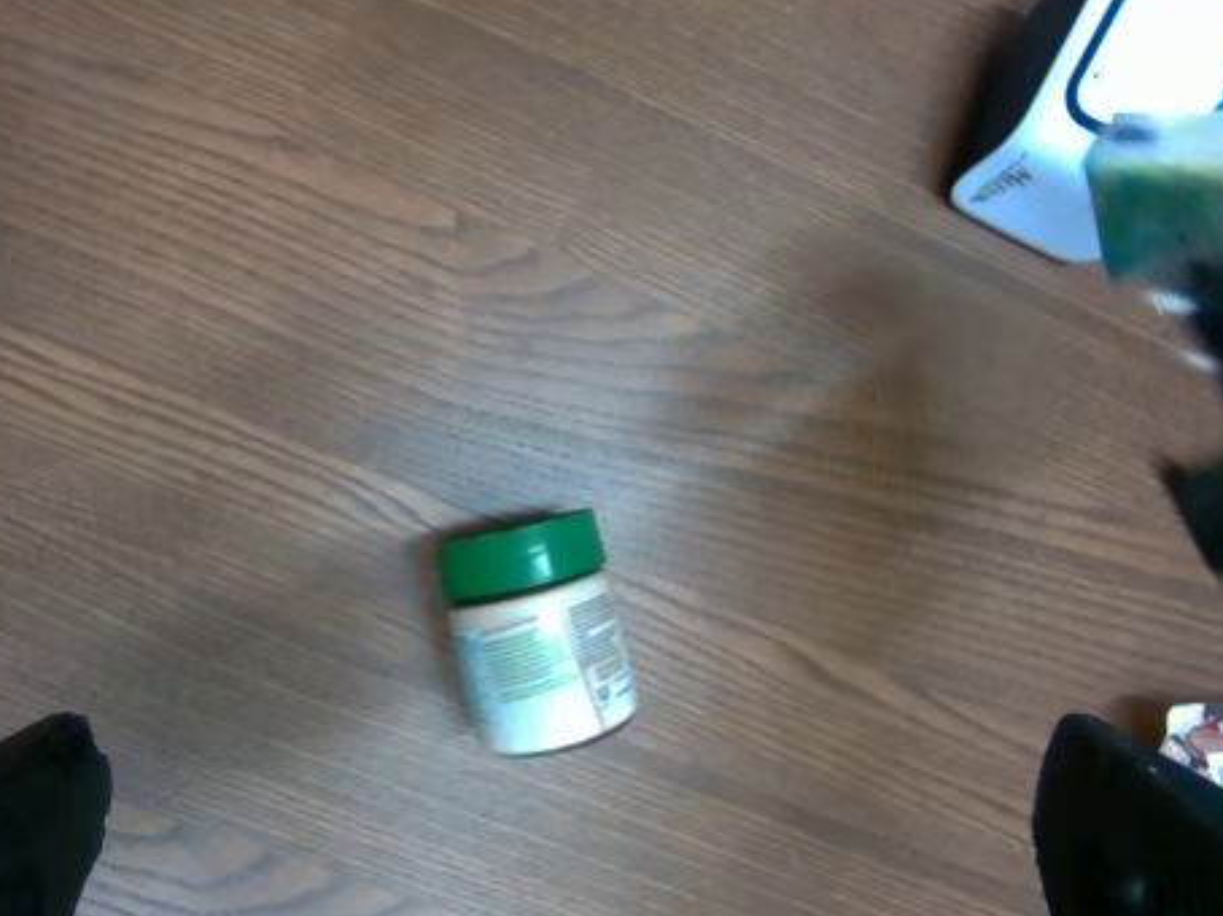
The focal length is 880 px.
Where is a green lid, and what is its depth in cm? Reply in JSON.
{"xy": [513, 561], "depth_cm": 32.3}
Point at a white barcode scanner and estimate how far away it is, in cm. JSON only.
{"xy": [1140, 39], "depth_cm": 37.9}
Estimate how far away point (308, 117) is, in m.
0.386
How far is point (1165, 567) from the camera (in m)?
0.452
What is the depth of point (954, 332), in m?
0.439
